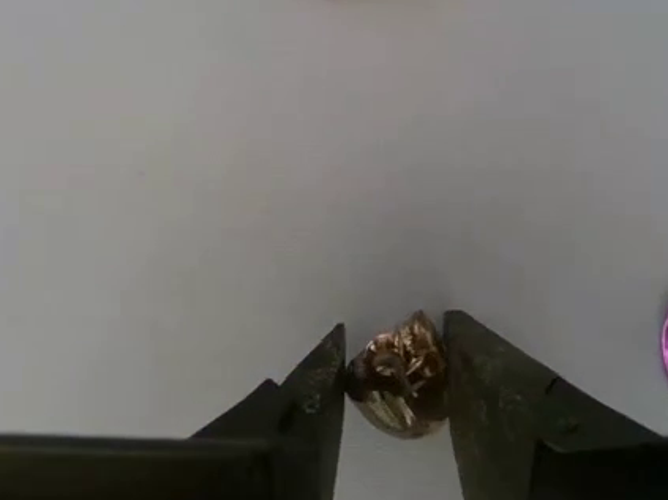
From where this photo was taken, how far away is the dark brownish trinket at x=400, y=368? 0.101 m.
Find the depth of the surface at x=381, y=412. 0.100 m.
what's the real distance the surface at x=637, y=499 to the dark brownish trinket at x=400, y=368 0.057 m.
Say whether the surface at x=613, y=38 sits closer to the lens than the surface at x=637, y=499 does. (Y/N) N.
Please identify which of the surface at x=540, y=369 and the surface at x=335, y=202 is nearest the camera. The surface at x=540, y=369.
